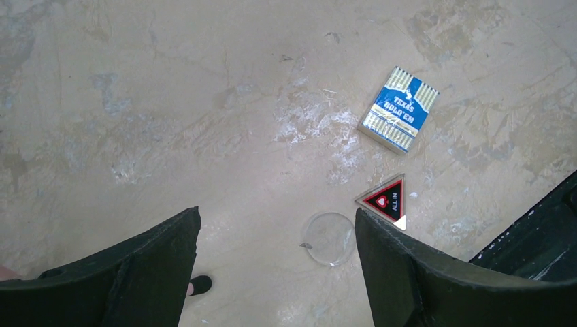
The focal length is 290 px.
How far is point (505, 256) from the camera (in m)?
0.365
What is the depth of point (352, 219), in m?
0.361
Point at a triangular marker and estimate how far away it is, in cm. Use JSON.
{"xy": [381, 200], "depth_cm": 35.9}
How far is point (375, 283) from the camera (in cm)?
11.3
